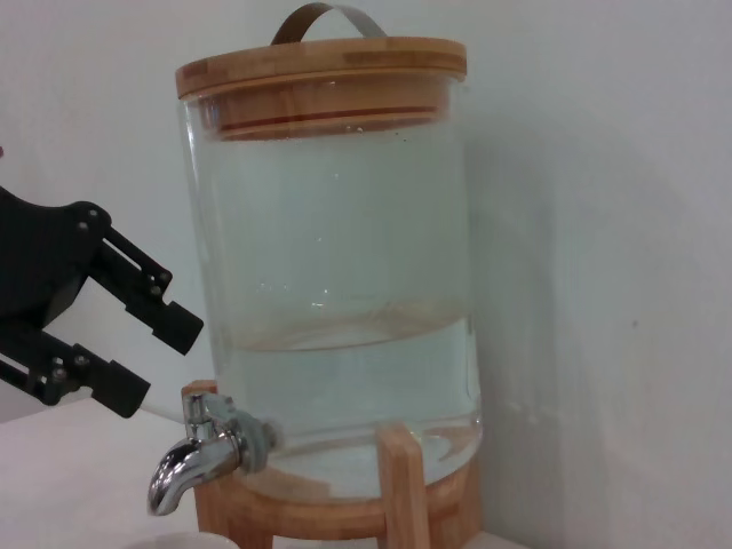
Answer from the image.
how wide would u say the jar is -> 142 mm
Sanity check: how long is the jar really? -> 216 mm
